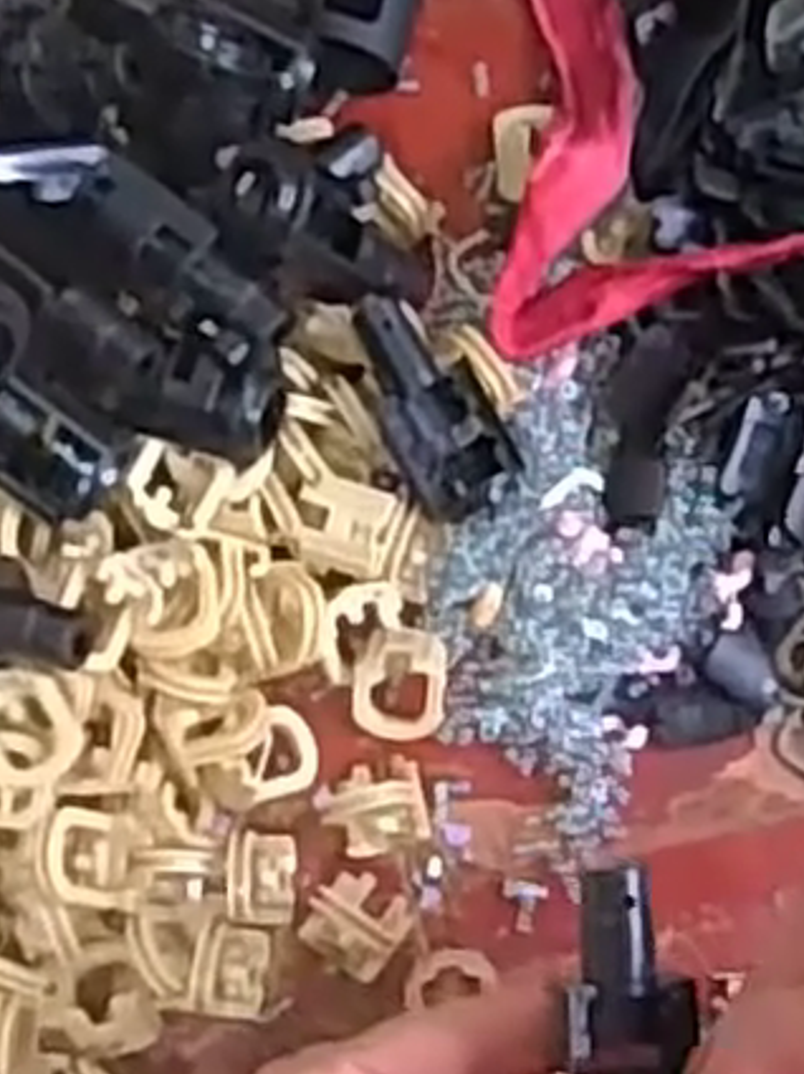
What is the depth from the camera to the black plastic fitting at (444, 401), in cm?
40.3
